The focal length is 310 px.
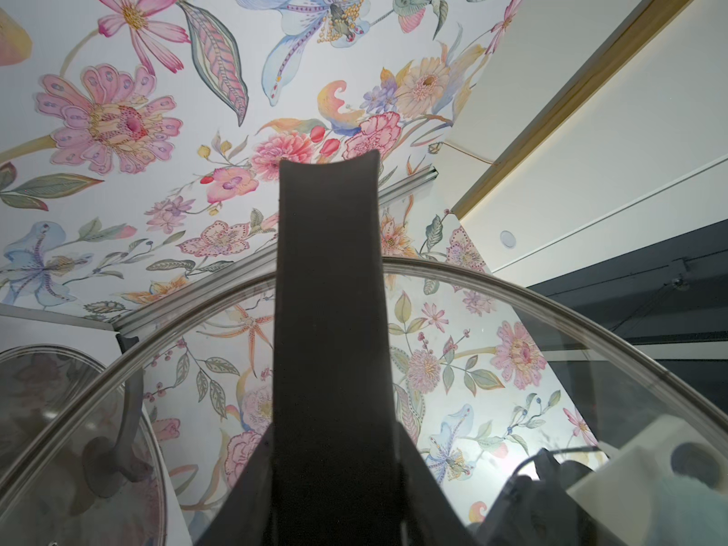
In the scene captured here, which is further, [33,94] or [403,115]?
[403,115]

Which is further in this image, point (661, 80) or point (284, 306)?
point (661, 80)

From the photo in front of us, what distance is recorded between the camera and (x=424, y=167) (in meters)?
0.943

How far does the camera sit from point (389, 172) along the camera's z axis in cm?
83.5

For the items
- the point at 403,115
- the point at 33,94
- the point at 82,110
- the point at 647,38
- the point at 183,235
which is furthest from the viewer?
the point at 647,38

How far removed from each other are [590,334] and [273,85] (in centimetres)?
42.2

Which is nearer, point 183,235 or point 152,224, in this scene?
point 152,224

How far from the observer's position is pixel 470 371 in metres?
0.852

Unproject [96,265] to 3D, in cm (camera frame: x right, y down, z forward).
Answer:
(-48.0, -1.3, 50.6)

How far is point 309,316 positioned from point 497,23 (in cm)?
67.4

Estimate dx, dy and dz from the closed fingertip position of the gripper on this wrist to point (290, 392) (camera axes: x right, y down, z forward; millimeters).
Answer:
(-11, -19, -16)

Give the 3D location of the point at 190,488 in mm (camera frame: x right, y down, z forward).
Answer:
(-396, 458, 670)

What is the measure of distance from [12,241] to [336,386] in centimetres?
55.2

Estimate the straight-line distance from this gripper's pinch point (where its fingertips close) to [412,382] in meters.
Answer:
0.767

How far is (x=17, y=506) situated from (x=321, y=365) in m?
0.153

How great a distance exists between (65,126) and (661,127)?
1.950m

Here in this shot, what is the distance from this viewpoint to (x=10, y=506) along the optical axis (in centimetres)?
11.2

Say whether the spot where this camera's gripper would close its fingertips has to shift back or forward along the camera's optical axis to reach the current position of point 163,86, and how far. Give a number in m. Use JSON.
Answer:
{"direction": "forward", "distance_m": 0.219}

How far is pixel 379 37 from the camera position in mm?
429

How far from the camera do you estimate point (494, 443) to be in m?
0.815

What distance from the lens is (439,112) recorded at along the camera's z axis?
70.5 centimetres

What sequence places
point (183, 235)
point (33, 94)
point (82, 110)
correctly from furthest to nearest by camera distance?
1. point (183, 235)
2. point (82, 110)
3. point (33, 94)

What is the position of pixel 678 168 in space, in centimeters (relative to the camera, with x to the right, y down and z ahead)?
(133.0, -41.9, 142.3)

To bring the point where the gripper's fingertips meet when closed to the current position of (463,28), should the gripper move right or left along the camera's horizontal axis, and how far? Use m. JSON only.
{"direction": "right", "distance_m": 0.170}

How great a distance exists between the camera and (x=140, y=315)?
0.714 metres

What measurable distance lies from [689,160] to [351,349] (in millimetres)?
1918

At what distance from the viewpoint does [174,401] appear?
0.706 m
